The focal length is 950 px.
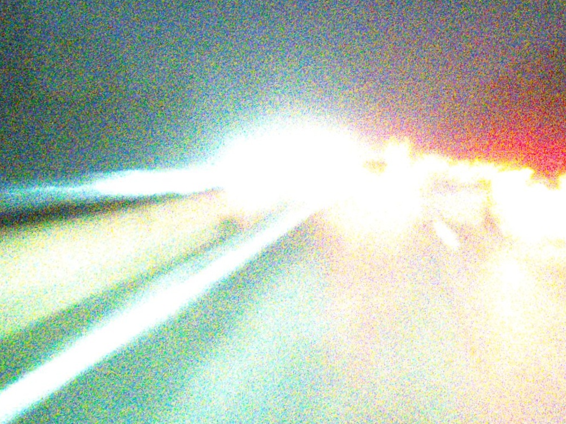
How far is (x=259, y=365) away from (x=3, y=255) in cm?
308

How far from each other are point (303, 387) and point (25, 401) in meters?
1.80

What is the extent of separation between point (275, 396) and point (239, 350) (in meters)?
1.65

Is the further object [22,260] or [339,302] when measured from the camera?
[339,302]

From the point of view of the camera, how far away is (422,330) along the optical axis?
8860mm

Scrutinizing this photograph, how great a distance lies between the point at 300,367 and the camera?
7.23 metres

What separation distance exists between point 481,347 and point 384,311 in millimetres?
2004

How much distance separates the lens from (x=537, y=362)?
7.36m

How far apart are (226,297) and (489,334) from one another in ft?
11.4

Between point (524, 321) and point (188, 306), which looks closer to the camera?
point (524, 321)

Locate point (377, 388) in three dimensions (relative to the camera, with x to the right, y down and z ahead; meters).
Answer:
(0.66, 1.17, 6.64)

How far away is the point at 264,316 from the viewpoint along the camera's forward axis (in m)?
9.74

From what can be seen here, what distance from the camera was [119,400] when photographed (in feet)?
21.1

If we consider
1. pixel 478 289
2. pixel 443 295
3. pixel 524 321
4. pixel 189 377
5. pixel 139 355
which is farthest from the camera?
pixel 478 289

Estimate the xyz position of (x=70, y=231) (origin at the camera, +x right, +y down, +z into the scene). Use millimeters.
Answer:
(-2375, 195, 11121)

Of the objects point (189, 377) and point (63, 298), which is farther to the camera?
point (63, 298)

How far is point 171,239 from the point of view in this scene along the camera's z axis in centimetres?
1600

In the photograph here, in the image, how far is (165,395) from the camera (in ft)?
21.3

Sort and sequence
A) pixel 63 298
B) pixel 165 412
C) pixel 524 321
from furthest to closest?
pixel 63 298 → pixel 524 321 → pixel 165 412

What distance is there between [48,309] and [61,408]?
369cm

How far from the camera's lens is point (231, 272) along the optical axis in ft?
45.2

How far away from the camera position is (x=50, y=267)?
1031cm

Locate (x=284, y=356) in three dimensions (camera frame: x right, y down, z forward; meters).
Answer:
(0.02, 1.10, 7.75)
